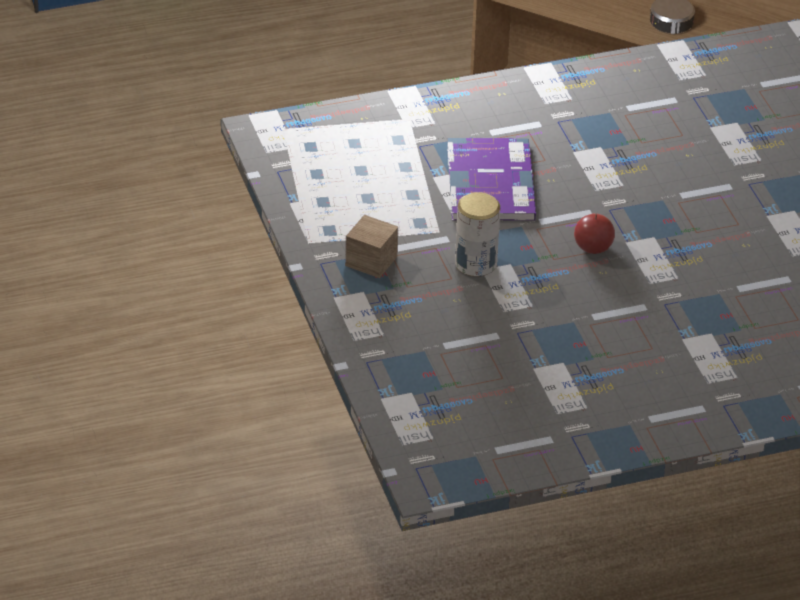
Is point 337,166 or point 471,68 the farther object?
point 471,68

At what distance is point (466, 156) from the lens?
5.194m

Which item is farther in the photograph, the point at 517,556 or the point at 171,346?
the point at 171,346

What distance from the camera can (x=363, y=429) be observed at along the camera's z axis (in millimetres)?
4717

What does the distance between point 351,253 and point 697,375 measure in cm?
57.7

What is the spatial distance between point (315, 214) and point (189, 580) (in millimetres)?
724

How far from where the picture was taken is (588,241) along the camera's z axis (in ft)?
16.413

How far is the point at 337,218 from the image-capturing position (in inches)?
200.35

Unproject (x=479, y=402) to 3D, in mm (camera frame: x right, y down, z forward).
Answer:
(118, 153, 4768)

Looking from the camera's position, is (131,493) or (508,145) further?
(131,493)

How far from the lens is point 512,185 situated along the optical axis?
16.863ft

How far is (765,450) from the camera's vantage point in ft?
15.516

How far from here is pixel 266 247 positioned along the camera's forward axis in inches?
239.74

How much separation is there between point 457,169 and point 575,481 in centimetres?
72.4

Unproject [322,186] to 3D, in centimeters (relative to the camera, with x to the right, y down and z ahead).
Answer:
(-12.5, -18.3, 515.0)

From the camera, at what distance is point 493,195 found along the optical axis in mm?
5119

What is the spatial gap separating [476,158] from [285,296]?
34.98 inches
